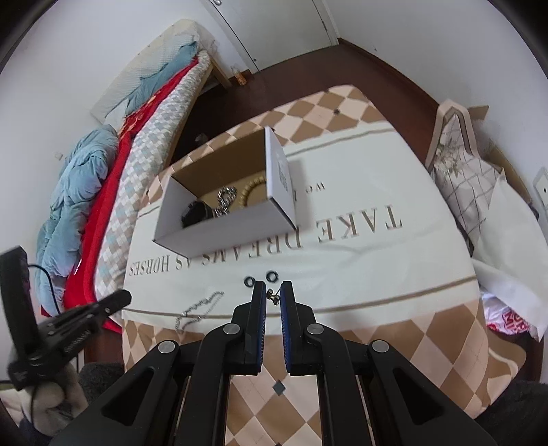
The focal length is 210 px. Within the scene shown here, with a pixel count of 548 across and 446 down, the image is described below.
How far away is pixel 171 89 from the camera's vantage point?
93.3 cm

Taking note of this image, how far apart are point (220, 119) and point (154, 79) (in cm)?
80.5

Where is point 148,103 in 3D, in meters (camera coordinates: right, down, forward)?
(-0.954, -0.999, 1.183)

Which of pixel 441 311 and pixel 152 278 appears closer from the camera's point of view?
pixel 441 311

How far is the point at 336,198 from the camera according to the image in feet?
0.798

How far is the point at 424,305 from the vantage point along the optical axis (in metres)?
0.155

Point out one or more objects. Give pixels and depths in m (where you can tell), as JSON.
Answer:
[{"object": "white cardboard box", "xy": [225, 233], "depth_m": 0.245}, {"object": "checked cover", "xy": [435, 356]}, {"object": "cream cloth", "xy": [376, 260], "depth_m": 0.195}, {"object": "silver chain", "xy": [199, 307]}, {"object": "small gold earring stud", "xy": [272, 296], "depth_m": 0.228}]

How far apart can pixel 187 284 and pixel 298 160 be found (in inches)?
9.56

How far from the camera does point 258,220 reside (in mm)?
221

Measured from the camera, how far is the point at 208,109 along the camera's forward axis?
5.425ft

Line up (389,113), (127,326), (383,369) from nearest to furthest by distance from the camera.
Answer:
(383,369) → (127,326) → (389,113)

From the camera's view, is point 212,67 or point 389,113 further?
point 212,67

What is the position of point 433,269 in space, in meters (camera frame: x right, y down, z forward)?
(0.161, 0.036, 0.163)

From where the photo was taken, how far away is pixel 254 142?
268 millimetres

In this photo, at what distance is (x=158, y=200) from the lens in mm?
430

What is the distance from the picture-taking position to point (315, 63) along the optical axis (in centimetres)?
130.6

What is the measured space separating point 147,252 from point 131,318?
0.455ft

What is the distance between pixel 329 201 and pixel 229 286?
0.161 metres
